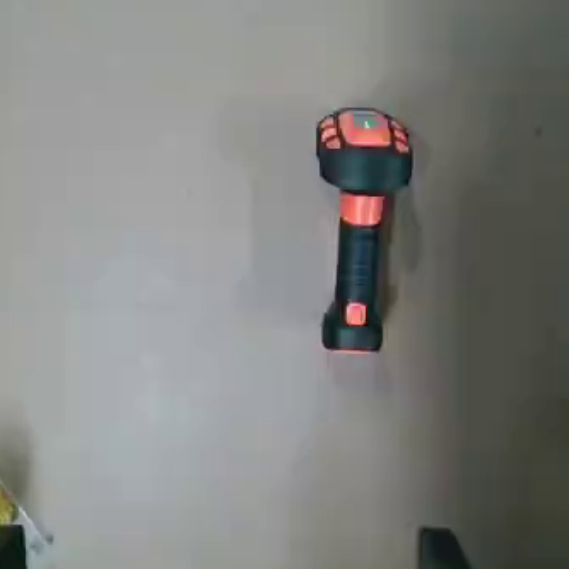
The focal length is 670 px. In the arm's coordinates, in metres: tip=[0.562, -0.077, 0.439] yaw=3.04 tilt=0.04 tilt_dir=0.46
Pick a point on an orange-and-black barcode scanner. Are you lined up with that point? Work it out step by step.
Orange-and-black barcode scanner: pixel (366, 158)
Where the gripper would land: (275, 307)
Gap right in the image ~ 0.068 m
Gap up in the image ~ 0.119 m
Image right, in the arm's axes = (cos(yaw), sin(yaw)) = (cos(3.04), sin(3.04)) = (-0.995, 0.101)
Image up, in the arm's axes = (-sin(yaw), cos(yaw)) = (-0.101, -0.995)
Move = gap right * image right + gap up * image up = 0.068 * (-0.995, 0.101) + 0.119 * (-0.101, -0.995) = (-0.080, -0.112) m
Goal = tip + move = (0.562, -0.077) + (-0.080, -0.112) = (0.482, -0.189) m
Distance to move = sqrt((-0.080)**2 + (-0.112)**2) = 0.138 m
Lined up (within 0.02 m)? 0.138 >= 0.02, so no
